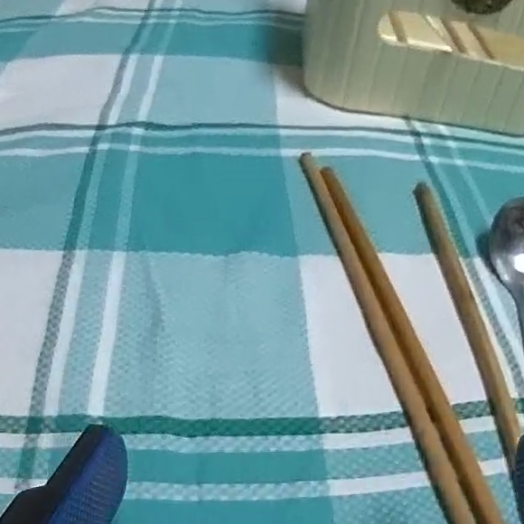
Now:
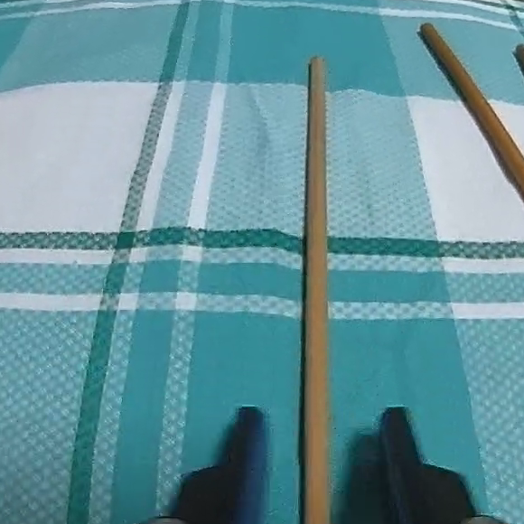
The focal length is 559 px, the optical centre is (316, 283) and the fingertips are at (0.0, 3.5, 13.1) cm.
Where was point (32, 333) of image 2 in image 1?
out of view
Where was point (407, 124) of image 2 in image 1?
[296, 289]
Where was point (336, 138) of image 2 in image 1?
[227, 311]
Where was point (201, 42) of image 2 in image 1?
[104, 201]
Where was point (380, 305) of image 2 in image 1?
[261, 486]
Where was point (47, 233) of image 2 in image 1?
out of view
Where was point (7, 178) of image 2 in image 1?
out of view
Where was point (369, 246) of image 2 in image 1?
[253, 427]
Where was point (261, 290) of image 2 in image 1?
[152, 477]
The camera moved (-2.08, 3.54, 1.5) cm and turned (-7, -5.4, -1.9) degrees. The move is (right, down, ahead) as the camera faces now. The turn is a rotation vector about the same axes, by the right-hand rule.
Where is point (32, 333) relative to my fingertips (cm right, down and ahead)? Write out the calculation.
Same point in image 1: out of view, so can't triangulate
Estimated depth ~ 13.7 cm
Right of the camera ~ -7.7 cm
Down from the camera ~ 1.4 cm
Offset = (right, down, depth) - fingertips = (-7.7, 1.4, 13.7) - (0.0, 3.5, 13.1) = (-7.7, -2.1, 0.6) cm
Would the fingertips close on that exact spot? no
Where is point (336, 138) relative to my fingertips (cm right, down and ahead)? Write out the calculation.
Same point in image 1: (227, 311)
Lens distortion: small
Without the rotation = (227, 311) rotated by (7, 5.4, 1.9) degrees = (281, 241)
Parallax in y = 241 - 138 = 103 px
Pixels from centre = 241 - 283 = -42 px
Depth = (focal length * move down - pixels from centre * move ahead) / parallax = (559 * 3.54 - (-42) * 1.5) / 103 = (1978.86 - (-63)) / 103 = 2041.86 / 103 = 19.8 cm
Right of the camera = (x - centre x) * depth / focal length = (336 - 316) * 19.8 / 559 = 0.7 cm
Down from the camera = (y - centre y) * depth / focal length = (138 - 283) * 19.8 / 559 = -5.1 cm
Offset = (right, down, depth) - fingertips = (0.7, -5.1, 19.8) - (0.0, 3.5, 13.1) = (0.7, -8.6, 6.7) cm
Would the fingertips close on that exact spot? no
